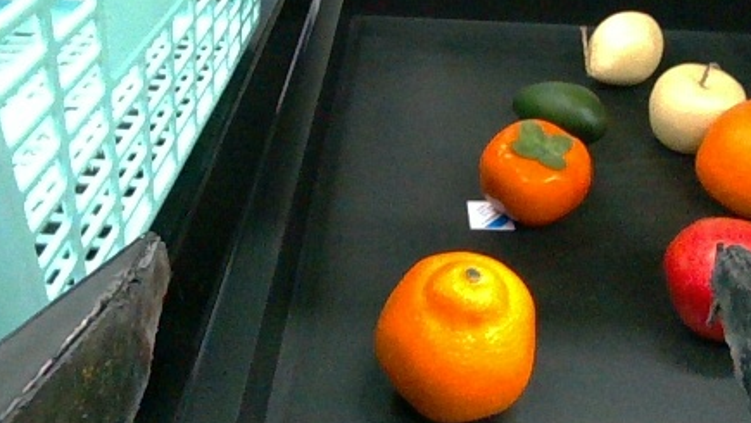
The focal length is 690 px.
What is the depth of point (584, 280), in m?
0.531
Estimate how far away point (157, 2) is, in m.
0.287
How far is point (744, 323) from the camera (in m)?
0.092
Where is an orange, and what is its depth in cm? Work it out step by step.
Pixel: (456, 332)
Endpoints: (375, 338), (536, 338)
Apparent size = 536 - 375 = 161 px
Physical size ≈ 9.5 cm
Distance = focal length * physical size / apparent size = 690 * 9.5 / 161 = 40.7 cm
